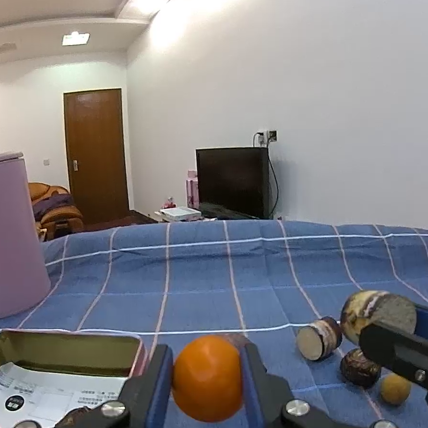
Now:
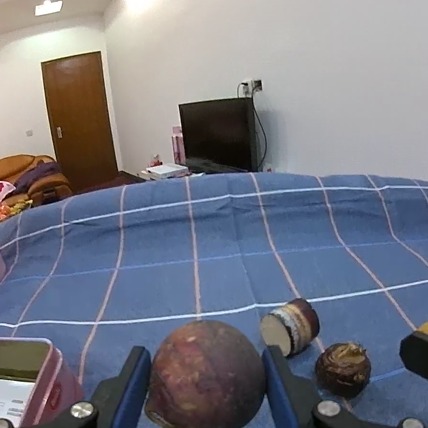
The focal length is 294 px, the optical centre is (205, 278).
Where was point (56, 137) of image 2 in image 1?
[72, 169]
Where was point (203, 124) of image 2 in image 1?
[218, 170]
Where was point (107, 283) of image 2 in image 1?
[159, 303]
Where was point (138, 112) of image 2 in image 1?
[154, 153]
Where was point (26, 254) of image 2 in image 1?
[71, 273]
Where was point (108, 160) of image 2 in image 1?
[120, 198]
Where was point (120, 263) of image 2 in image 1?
[168, 289]
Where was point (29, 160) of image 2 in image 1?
[45, 190]
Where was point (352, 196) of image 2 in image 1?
[362, 242]
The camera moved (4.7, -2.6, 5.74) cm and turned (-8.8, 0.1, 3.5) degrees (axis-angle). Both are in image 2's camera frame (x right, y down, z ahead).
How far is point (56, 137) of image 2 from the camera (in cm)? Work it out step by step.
Match in image 1: (72, 169)
Lens distortion: too large to triangulate
Estimated depth: about 336.9 cm
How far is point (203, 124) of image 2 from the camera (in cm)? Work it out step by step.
Match in image 1: (218, 170)
Lens distortion: too large to triangulate
Estimated depth: about 172.7 cm
